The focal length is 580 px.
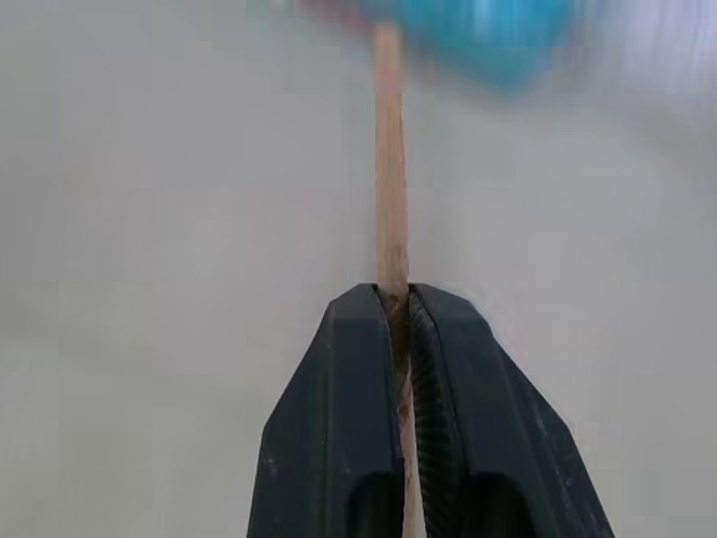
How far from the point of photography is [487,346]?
0.244 ft

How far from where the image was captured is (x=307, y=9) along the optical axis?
328mm

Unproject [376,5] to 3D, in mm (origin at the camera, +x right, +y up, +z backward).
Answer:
(9, 142, -310)

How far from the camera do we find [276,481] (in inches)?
2.35

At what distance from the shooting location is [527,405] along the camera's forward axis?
0.068 meters

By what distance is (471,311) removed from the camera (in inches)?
3.22

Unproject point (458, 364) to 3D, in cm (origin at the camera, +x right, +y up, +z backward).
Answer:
(1.2, -1.2, -7.1)

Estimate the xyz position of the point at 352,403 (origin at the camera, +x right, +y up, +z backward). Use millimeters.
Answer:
(-1, -15, -65)

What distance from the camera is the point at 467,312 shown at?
81 mm

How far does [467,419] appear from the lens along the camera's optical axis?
0.064m

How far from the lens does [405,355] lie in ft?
0.309

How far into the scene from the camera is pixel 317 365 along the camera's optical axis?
7.2 cm
